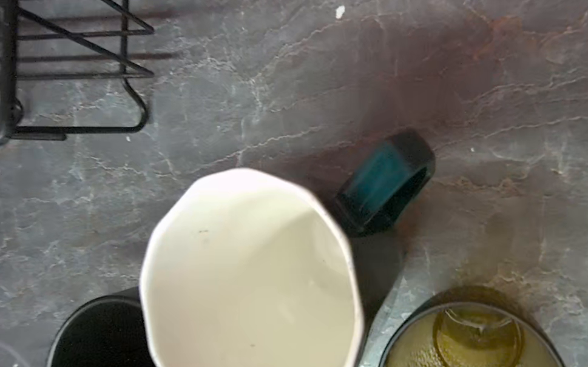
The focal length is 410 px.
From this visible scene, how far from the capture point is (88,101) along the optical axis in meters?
0.339

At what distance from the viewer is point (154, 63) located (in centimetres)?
31.3

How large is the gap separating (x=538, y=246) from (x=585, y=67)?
0.092 metres

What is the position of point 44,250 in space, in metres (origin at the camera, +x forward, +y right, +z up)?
(0.356, -0.180, -0.048)

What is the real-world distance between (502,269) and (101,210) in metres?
0.279

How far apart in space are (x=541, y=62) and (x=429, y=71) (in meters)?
0.061

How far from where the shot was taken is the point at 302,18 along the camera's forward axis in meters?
0.263

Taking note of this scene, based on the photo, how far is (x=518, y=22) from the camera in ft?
0.668

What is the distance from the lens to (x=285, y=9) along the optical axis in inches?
10.56

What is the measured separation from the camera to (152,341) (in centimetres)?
16.0

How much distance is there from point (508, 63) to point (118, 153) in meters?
0.269

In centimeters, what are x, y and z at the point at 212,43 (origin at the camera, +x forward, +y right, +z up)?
(29.2, -5.0, 8.6)

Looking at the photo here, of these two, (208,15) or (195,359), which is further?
(208,15)

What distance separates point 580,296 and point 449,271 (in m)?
0.069

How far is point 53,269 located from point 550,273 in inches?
13.71

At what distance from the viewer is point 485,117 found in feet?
0.691

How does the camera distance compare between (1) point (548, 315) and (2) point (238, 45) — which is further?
(2) point (238, 45)

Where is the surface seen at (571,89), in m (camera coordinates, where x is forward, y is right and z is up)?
(0.190, 0.147, 0.047)

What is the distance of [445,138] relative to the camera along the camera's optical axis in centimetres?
22.0

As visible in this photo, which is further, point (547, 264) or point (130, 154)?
point (130, 154)

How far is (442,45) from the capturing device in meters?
0.222

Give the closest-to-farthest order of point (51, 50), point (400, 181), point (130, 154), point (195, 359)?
point (400, 181)
point (195, 359)
point (130, 154)
point (51, 50)

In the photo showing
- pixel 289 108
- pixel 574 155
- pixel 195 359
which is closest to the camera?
pixel 195 359
